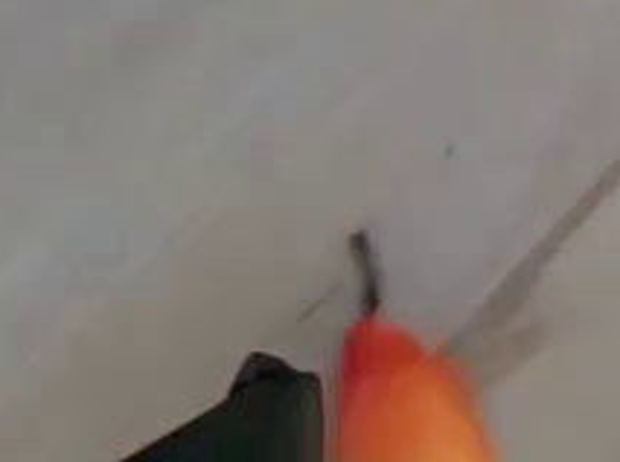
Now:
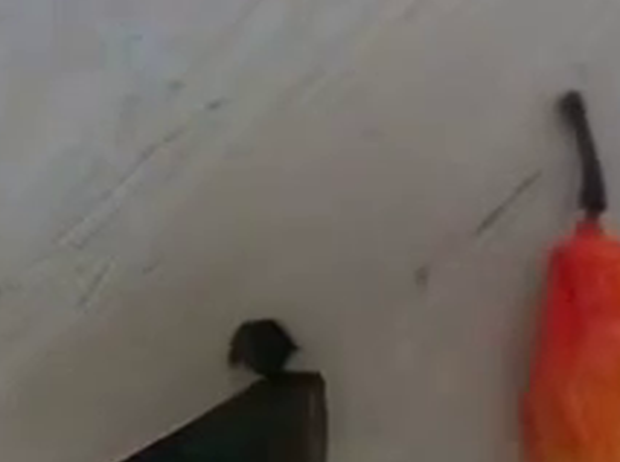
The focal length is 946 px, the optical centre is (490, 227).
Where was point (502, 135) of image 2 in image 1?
[316, 258]
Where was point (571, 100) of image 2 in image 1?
[359, 237]
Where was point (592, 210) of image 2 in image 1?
[372, 306]
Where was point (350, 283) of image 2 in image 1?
[213, 358]
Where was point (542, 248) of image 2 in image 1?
[341, 330]
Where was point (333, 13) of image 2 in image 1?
[202, 181]
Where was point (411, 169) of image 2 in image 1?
[255, 282]
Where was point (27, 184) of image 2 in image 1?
out of view
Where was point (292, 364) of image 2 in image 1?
on the gripper
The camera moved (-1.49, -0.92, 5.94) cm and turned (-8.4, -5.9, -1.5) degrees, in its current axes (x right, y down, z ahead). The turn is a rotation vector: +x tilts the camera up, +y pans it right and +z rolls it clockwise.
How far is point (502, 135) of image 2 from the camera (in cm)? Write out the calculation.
In image 1: (316, 258)
Lens distortion: small
With the camera's turn undone = (316, 258) rotated by (8.4, 5.9, 1.5) degrees = (416, 116)
Disparity in x = 416 - 502 = -86 px
Pixels from centre = 416 - 490 = -74 px
Depth = (focal length · move right - pixels from centre · move ahead) / disparity = (946 · (-1.49) - (-74) · 5.94) / (-86) = (-1409.54 - (-439.56)) / (-86) = -969.98 / (-86) = 11.3 cm
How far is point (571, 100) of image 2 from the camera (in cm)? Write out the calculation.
In image 1: (359, 237)
Lens distortion: small
With the camera's turn undone = (359, 237) rotated by (8.4, 5.9, 1.5) degrees = (458, 96)
Disparity in x = 458 - 571 = -113 px
Pixels from centre = 458 - 490 = -32 px
Depth = (focal length · move right - pixels from centre · move ahead) / disparity = (946 · (-1.49) - (-32) · 5.94) / (-113) = (-1409.54 - (-190.08)) / (-113) = -1219.46 / (-113) = 10.8 cm
